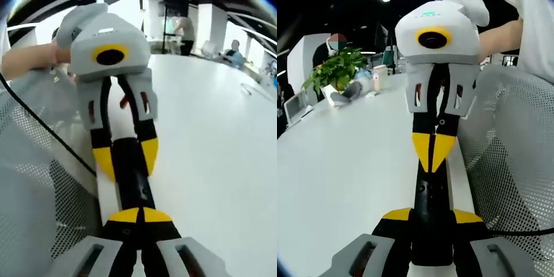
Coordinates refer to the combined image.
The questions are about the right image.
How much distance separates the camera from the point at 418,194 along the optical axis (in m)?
0.13

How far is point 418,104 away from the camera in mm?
136

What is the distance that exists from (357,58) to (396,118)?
498 mm

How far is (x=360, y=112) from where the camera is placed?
387 millimetres

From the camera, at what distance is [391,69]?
163.9 cm

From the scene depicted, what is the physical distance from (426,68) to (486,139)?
0.487 feet

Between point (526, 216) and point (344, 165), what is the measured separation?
0.945ft

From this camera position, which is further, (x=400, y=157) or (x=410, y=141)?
(x=410, y=141)

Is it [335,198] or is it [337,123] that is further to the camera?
[337,123]

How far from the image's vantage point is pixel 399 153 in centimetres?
20.6

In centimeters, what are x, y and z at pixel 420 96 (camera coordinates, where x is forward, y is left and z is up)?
(12.9, -0.5, 4.6)

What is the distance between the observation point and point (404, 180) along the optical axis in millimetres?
160

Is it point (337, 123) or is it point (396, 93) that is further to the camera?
point (396, 93)

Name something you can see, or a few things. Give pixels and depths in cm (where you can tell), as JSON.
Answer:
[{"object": "white table", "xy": [346, 173], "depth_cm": 17.8}, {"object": "slim black remote control", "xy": [431, 202], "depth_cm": 11.4}, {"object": "potted plant", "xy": [337, 70]}, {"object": "laptop", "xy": [294, 107]}]

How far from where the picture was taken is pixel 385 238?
0.06 m

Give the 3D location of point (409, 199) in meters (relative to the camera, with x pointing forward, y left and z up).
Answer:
(0.136, 0.009, -0.074)

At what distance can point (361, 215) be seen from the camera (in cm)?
12.0

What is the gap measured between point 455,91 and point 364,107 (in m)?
0.40
